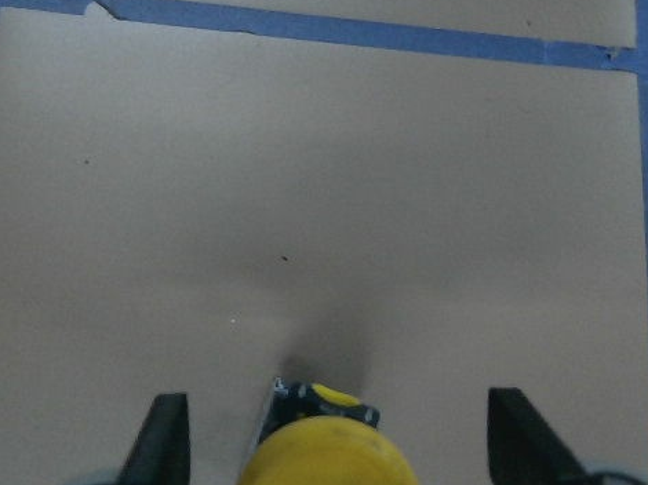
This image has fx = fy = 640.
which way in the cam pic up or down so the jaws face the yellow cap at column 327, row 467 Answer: down
